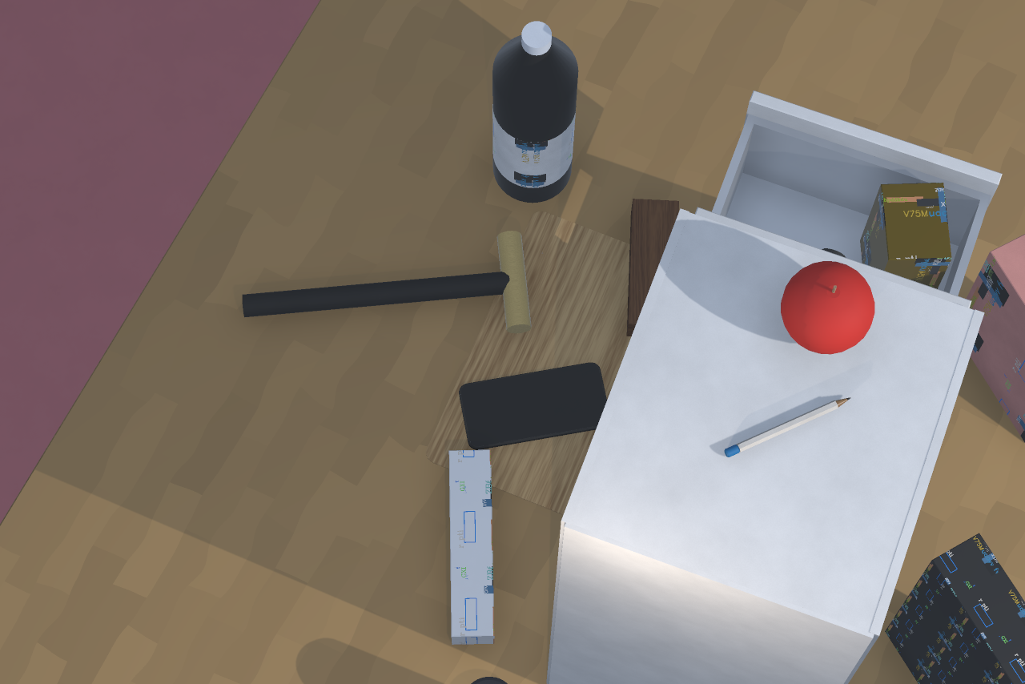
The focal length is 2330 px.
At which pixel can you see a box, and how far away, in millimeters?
[471, 547], 2416 millimeters

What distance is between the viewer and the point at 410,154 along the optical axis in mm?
2614

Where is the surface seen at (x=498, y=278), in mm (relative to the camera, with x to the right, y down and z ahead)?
(-15, -69, 2534)

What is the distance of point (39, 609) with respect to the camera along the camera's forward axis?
242.8 cm

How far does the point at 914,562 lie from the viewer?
2.45 metres

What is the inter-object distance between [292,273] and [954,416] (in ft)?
2.41

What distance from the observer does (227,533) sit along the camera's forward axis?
2.46 m

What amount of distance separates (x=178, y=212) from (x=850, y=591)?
72.16 inches

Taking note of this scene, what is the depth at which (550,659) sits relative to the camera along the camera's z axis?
2.30 meters

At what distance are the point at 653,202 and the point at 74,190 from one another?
1.22 m

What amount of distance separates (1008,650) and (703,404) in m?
0.46

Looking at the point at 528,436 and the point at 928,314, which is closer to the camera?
the point at 928,314

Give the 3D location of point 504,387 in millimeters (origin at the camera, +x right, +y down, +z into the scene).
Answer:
(-9, 49, 2508)

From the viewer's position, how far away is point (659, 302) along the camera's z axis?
1.91 meters

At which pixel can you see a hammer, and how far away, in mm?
(413, 291), 2529 mm

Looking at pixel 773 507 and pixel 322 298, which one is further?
pixel 322 298

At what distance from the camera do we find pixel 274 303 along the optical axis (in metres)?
2.52

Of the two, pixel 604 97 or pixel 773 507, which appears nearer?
pixel 773 507

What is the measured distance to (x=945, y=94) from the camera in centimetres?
264.4
